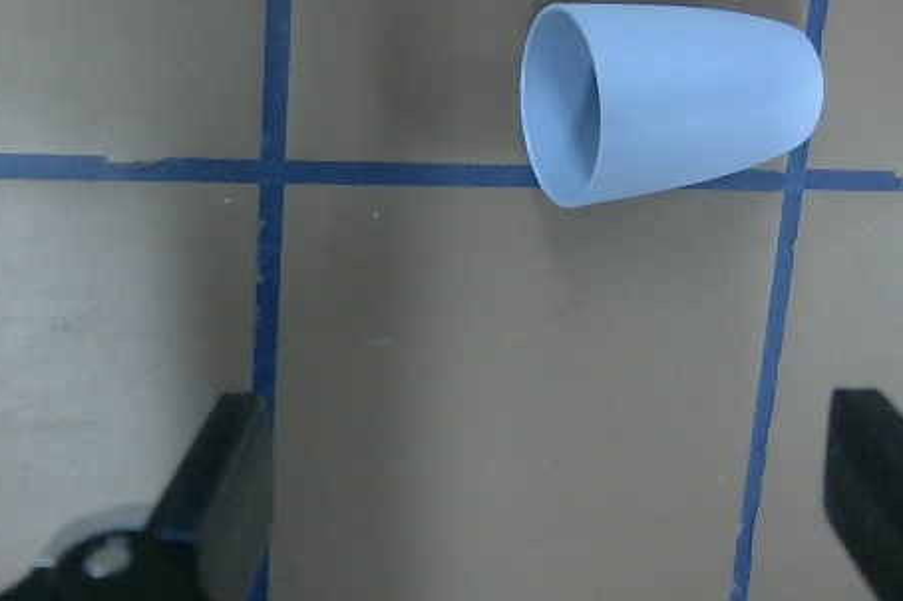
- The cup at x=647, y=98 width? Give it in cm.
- 7.0 cm.
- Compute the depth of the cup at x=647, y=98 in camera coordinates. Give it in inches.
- 13.2 in.
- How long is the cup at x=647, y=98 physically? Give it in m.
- 0.121 m.
